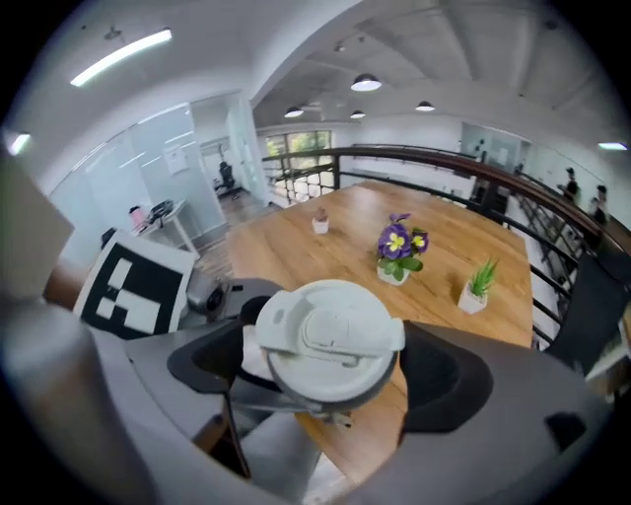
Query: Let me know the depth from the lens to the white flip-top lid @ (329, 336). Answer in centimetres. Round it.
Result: 9
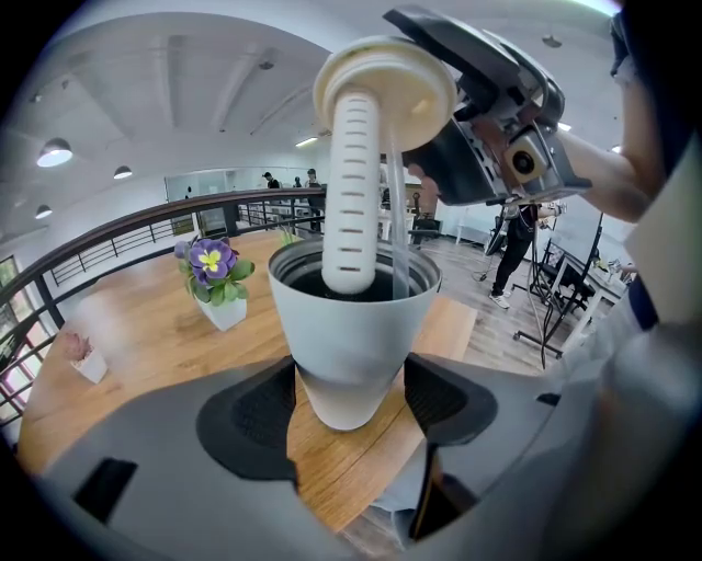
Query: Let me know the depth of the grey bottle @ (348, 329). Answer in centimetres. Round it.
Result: 5
